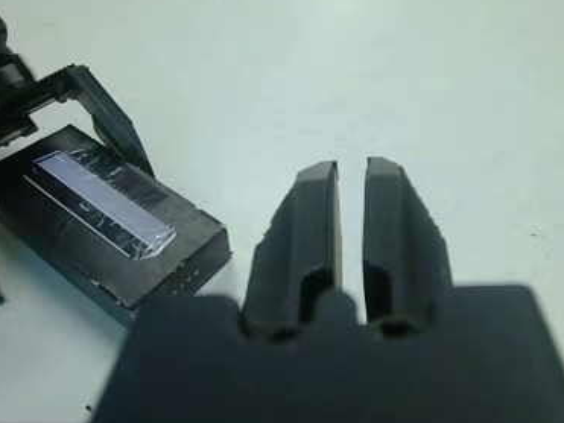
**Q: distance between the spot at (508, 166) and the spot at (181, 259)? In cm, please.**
About 20.8 centimetres apart.

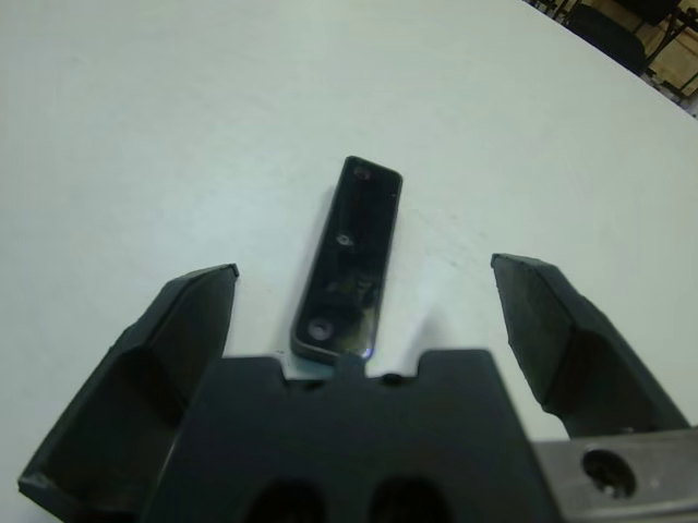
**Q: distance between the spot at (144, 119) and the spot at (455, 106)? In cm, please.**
About 18.7 centimetres apart.

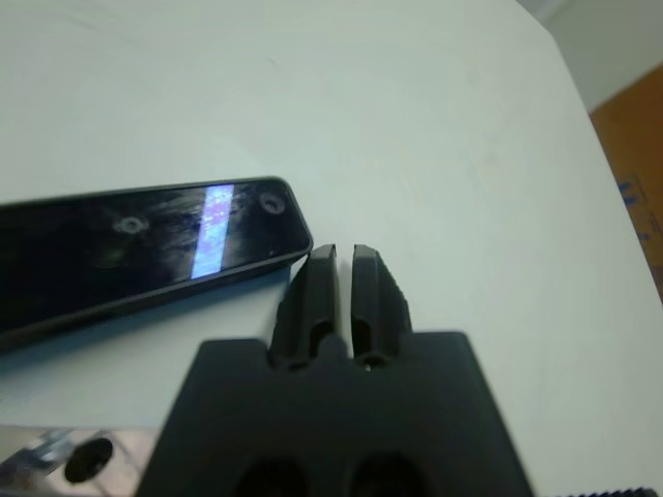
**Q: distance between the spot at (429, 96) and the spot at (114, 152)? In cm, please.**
About 17.8 centimetres apart.

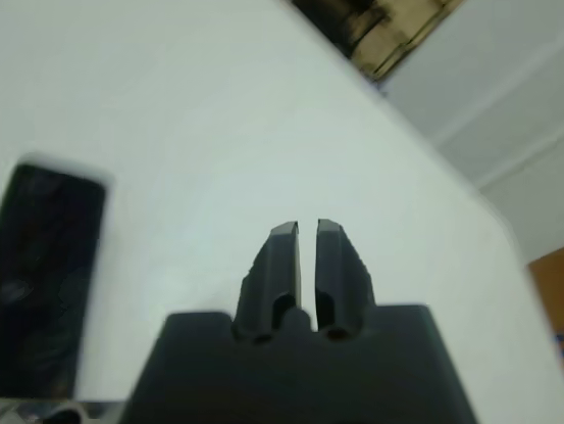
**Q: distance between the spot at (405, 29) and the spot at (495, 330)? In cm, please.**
About 239.4 centimetres apart.

